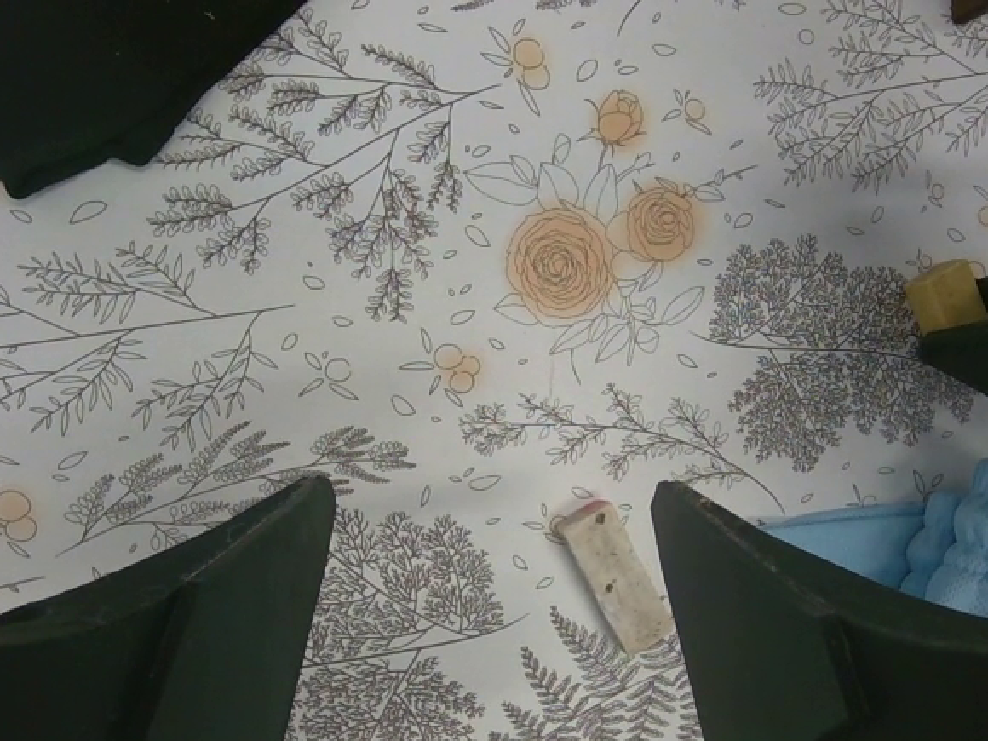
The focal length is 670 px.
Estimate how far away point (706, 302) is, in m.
0.247
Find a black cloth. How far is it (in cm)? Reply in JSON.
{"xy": [77, 84], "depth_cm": 18.7}
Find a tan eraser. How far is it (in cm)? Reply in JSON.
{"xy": [944, 297], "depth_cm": 25.6}
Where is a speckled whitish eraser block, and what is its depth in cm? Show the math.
Location: (597, 535)
Opposite edges: (582, 510), (654, 643)
Span in pixels = √((654 − 582)² + (643 − 510)²) = 151 px
True span ≈ 5.6 cm
Depth = focal length × true span / span in pixels = 670 × 5.6 / 151 = 24.8 cm
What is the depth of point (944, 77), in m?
0.264
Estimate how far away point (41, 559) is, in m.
0.205
